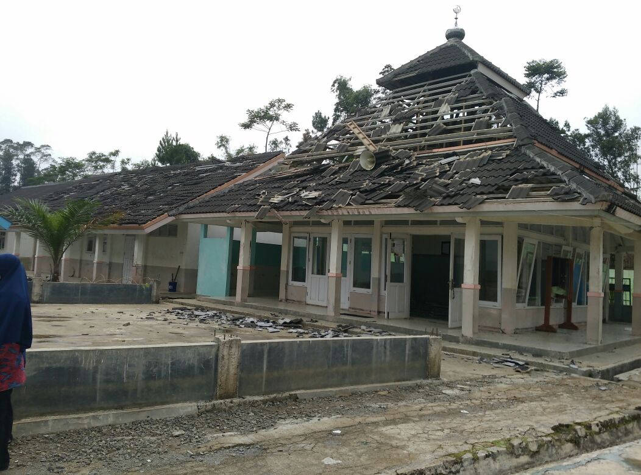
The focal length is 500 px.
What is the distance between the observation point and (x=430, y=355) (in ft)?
23.7

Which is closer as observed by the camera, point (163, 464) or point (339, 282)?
point (163, 464)

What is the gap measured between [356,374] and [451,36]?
612 inches

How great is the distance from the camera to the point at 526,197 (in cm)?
932

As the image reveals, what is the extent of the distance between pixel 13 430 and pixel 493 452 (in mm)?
4251

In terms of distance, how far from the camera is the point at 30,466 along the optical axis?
3.87 m

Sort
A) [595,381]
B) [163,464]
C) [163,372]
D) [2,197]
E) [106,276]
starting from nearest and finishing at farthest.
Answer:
[163,464], [163,372], [595,381], [106,276], [2,197]

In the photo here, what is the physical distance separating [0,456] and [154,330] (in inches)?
260

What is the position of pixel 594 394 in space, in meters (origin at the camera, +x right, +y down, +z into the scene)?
(3.97, 2.27, 7.18)

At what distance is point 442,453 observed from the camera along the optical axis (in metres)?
4.46

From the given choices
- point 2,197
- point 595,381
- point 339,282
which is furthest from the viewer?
point 2,197

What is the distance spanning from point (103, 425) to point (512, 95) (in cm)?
1608

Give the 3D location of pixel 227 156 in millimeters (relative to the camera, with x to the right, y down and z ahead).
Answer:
(-8996, -7875, 48031)

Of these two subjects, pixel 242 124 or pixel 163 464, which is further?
pixel 242 124

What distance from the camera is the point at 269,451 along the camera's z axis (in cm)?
440

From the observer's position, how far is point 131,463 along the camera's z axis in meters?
4.00

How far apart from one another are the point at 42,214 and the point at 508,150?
1380 centimetres

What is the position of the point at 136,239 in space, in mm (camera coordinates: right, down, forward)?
(-7256, 60, 19531)

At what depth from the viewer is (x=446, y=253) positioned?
52.4 ft

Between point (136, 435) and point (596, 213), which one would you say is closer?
point (136, 435)

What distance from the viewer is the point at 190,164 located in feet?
86.1

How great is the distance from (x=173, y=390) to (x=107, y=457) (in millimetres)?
1154

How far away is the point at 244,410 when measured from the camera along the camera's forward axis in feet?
17.8
